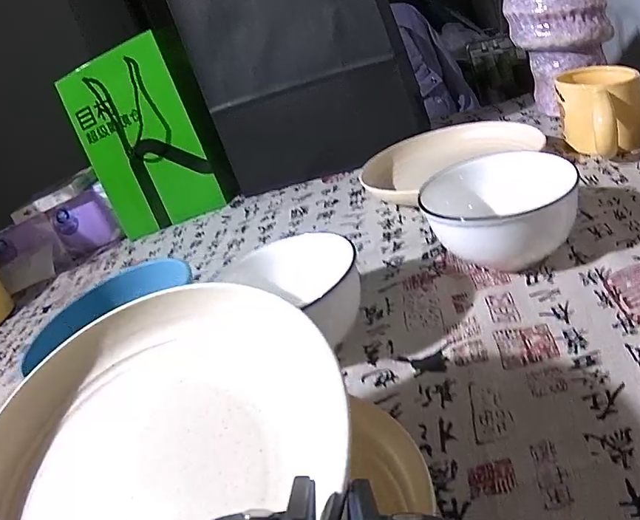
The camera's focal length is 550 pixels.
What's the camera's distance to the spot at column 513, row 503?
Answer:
~21.7 cm
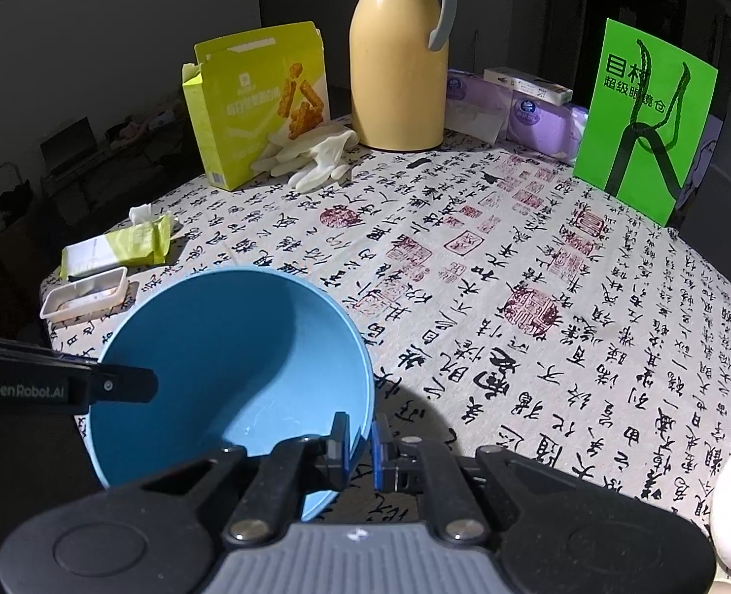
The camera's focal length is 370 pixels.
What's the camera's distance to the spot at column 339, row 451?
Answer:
~9.9 cm
